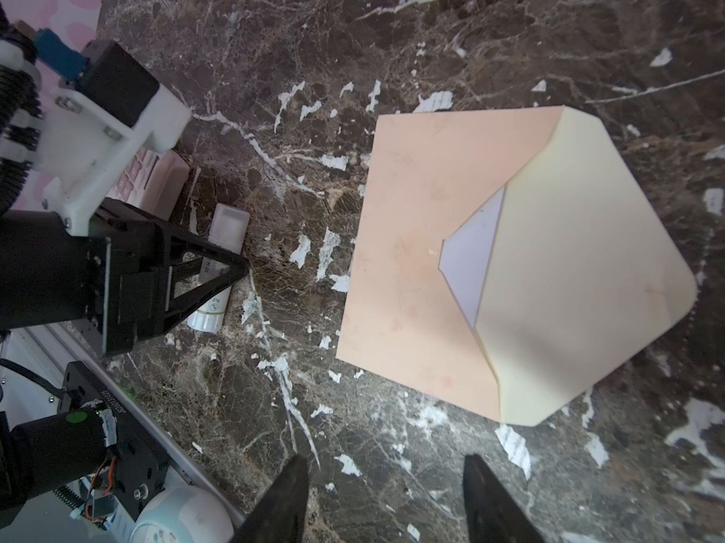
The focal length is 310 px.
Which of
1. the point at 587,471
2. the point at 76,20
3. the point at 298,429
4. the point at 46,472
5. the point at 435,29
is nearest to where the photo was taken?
the point at 587,471

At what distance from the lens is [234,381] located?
10.46 inches

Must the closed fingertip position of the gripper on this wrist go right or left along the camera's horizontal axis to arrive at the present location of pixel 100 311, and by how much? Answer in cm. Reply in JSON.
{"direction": "left", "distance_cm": 14.3}

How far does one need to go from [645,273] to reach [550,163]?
67mm

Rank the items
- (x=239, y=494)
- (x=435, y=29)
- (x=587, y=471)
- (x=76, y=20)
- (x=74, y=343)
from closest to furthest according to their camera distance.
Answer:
(x=587, y=471), (x=435, y=29), (x=239, y=494), (x=74, y=343), (x=76, y=20)

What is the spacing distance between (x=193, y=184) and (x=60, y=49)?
156 mm

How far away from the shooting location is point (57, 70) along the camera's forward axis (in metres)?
0.15

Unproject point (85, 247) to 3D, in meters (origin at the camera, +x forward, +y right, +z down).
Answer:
(0.171, -0.145, -0.012)

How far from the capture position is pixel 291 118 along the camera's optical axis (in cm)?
24.8

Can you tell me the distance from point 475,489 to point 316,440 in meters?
0.17

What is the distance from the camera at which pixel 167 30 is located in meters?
0.34

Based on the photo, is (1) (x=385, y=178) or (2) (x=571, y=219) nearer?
(2) (x=571, y=219)

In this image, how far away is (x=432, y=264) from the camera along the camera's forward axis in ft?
0.61

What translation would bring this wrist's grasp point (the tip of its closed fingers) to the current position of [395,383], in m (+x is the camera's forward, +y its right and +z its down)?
(0.102, 0.016, 0.017)

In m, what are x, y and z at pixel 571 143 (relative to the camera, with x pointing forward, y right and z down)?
(0.150, 0.108, -0.062)

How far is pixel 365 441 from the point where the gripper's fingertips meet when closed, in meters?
0.12

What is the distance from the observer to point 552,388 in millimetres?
150

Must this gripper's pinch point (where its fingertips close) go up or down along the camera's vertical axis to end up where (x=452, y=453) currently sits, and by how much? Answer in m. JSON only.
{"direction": "down", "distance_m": 0.050}

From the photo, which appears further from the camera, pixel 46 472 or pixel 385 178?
pixel 46 472

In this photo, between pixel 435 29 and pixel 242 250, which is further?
pixel 242 250

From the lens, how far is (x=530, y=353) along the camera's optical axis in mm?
156

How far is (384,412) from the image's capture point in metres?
0.20

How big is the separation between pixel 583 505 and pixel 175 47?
1.579 feet

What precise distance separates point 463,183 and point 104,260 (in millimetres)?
196

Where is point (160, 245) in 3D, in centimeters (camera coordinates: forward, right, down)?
(18.5, -11.5, -1.4)

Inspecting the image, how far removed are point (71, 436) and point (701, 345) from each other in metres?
0.47

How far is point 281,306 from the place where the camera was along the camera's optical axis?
0.24 m
